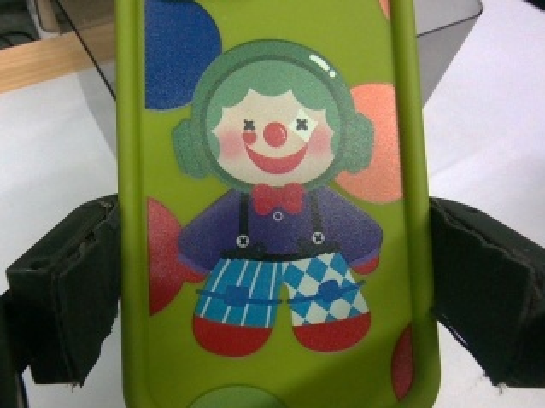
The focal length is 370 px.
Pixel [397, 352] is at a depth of 8.5 centimetres.
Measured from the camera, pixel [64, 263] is 5.7 centimetres away.
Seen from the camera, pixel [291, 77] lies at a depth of 8.6 centimetres.
